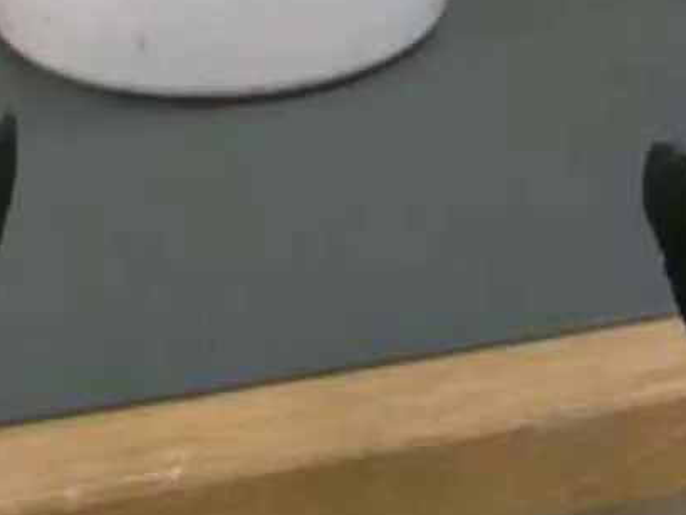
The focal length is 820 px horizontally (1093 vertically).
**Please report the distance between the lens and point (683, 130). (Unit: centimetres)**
25.8 centimetres

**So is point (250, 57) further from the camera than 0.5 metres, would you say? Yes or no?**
No

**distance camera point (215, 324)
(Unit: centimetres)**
18.2 centimetres

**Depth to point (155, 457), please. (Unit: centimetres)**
15.7 centimetres

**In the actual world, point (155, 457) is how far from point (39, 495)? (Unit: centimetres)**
2.2 centimetres

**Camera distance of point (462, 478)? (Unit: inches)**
6.7 inches

